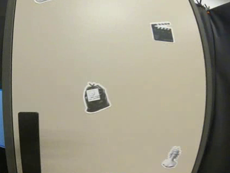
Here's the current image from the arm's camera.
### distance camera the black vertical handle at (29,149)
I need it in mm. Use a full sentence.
In camera coordinates, the black vertical handle at (29,149) has a depth of 228mm.

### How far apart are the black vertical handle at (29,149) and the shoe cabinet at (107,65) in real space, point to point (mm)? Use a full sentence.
From the black vertical handle at (29,149) to the shoe cabinet at (107,65) it is 189mm.

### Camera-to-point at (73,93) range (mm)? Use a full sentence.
The distance between the lens and the point at (73,93) is 250mm.

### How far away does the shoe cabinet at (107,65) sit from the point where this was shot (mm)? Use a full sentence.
The z-distance from the camera to the shoe cabinet at (107,65) is 265mm.

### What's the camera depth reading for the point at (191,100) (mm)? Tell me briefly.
The point at (191,100) lies at roughly 300mm from the camera.

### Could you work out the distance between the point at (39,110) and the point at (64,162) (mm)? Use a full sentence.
The estimated distance from the point at (64,162) to the point at (39,110) is 102mm.

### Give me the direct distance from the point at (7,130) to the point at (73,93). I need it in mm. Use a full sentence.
The point at (7,130) and the point at (73,93) sit about 119mm from each other.

